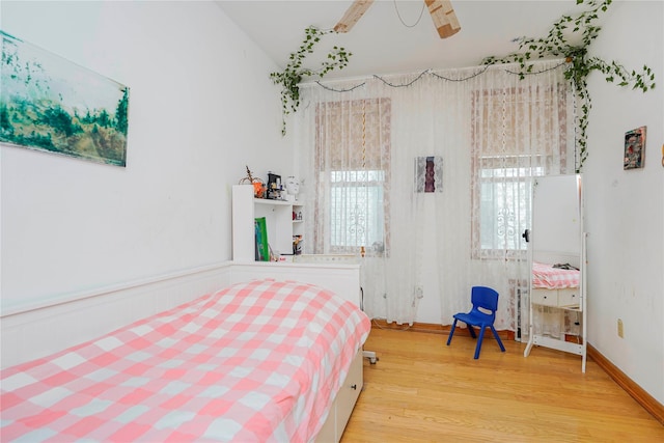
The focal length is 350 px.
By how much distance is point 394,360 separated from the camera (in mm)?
2914

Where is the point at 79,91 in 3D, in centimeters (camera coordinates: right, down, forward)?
(-111, -57, 151)

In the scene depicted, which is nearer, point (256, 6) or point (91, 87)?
point (91, 87)

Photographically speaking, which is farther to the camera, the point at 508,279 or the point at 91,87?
the point at 508,279

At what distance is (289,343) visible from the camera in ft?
4.97

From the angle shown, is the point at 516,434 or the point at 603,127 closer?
the point at 516,434

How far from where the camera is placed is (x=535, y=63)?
3.29 meters

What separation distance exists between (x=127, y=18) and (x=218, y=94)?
0.82 m

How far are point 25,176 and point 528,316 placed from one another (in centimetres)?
378

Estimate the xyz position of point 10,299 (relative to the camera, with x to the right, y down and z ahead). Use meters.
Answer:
(-1.19, 0.29, 1.28)

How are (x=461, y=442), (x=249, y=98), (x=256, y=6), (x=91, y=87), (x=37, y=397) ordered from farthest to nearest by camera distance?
(x=249, y=98), (x=256, y=6), (x=461, y=442), (x=91, y=87), (x=37, y=397)

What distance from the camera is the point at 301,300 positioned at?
6.20 ft

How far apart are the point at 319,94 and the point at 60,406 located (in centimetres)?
348

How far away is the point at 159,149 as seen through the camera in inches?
78.2

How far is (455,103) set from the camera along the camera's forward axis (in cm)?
347

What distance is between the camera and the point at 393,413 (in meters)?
2.13

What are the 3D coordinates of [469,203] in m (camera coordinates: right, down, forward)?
(1.37, -0.18, 3.43)

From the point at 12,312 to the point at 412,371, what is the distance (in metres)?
2.45

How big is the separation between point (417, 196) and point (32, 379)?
10.4 feet

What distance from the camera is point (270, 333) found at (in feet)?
5.32

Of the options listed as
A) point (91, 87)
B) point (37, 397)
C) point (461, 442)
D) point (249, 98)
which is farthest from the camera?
point (249, 98)

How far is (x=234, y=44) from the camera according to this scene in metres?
2.76

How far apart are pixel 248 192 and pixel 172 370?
155cm
